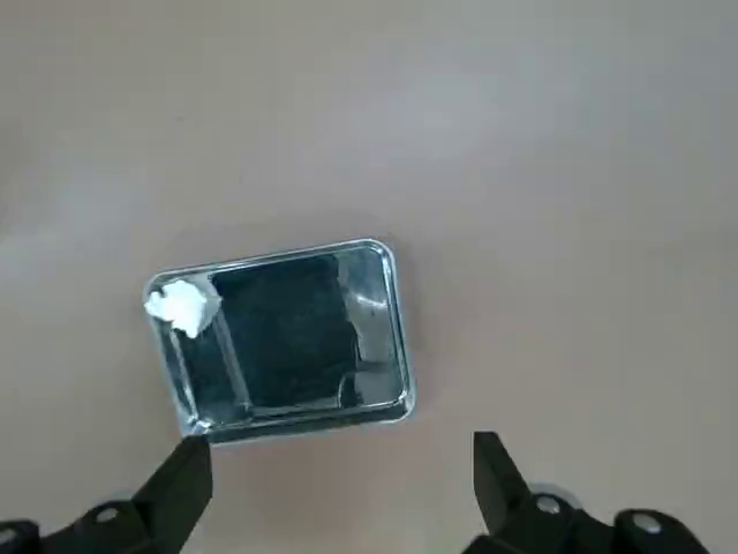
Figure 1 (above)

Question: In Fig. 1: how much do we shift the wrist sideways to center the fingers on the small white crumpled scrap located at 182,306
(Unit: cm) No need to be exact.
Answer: 19 centimetres left

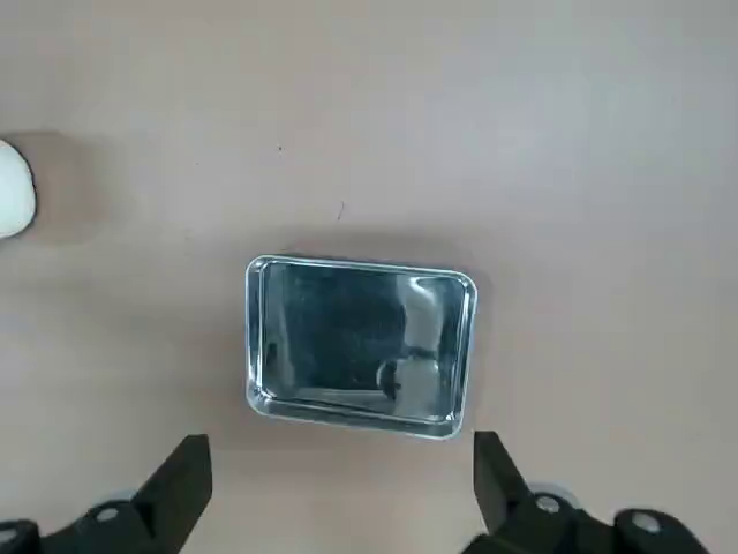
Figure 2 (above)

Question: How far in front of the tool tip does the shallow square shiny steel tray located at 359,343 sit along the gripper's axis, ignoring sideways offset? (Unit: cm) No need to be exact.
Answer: ~38 centimetres

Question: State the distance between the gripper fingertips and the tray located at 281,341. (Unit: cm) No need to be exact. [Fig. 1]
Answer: ~34 centimetres

